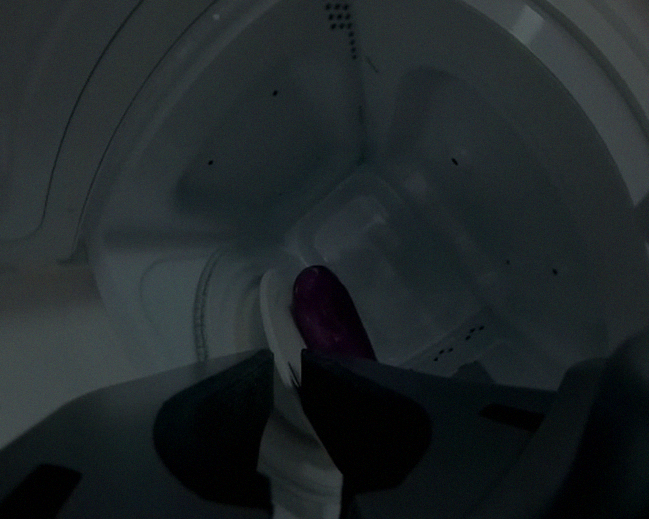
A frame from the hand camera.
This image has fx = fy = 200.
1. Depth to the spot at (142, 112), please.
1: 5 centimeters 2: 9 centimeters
1: 5 centimeters
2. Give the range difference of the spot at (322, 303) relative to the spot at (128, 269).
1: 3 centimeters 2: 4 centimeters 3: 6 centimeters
3: 6 centimeters
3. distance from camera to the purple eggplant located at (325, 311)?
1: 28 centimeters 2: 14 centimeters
2: 14 centimeters
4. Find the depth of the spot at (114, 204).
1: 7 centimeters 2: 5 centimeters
1: 7 centimeters
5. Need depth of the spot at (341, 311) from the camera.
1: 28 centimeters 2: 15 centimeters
2: 15 centimeters
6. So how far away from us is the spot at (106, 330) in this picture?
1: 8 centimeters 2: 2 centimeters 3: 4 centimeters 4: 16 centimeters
1: 8 centimeters
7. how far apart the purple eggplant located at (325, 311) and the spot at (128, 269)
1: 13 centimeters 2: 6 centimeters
1: 13 centimeters
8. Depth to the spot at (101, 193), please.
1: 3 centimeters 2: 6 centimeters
2: 6 centimeters
